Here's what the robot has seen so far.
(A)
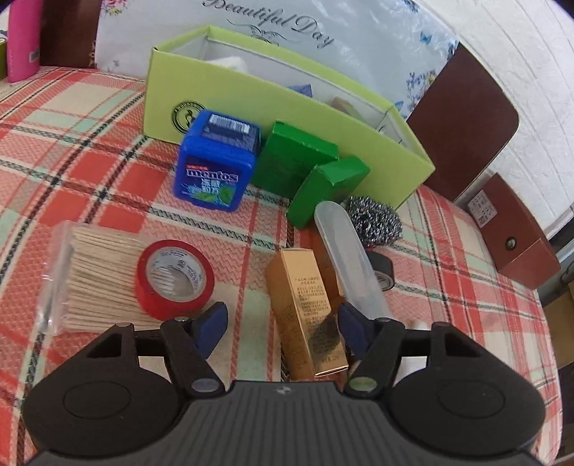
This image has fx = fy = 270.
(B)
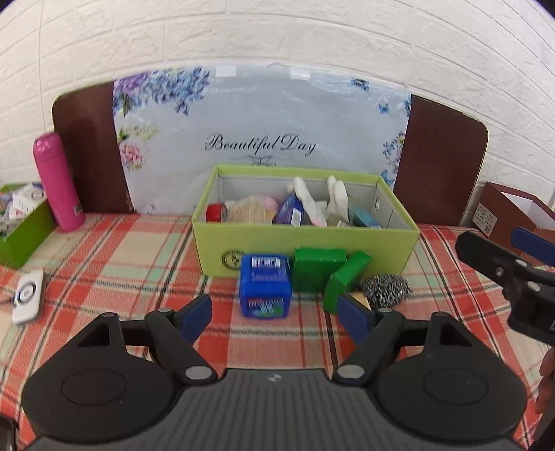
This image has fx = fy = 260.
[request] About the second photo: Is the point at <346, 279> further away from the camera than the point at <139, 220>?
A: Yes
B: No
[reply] B: No
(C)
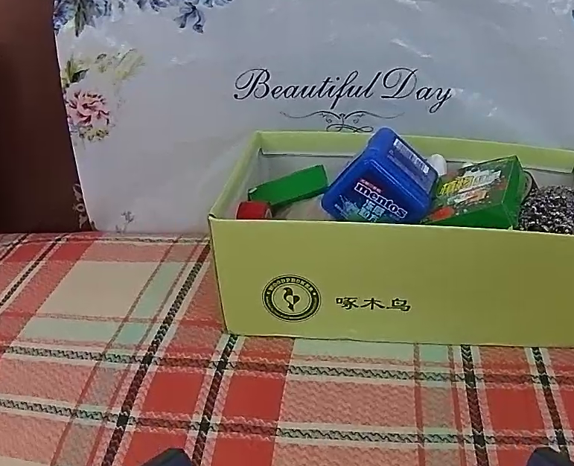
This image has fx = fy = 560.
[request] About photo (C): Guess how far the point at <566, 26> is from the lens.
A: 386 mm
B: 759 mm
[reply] A: 386 mm
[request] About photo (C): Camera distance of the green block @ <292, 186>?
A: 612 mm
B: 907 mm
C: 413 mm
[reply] C: 413 mm
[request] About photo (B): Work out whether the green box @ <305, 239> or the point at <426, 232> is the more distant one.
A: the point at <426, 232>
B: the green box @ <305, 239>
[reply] A: the point at <426, 232>
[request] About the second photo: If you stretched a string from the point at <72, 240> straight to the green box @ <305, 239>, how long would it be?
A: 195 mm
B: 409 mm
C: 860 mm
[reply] B: 409 mm
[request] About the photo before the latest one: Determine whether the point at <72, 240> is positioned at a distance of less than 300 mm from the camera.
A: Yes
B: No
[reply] B: No
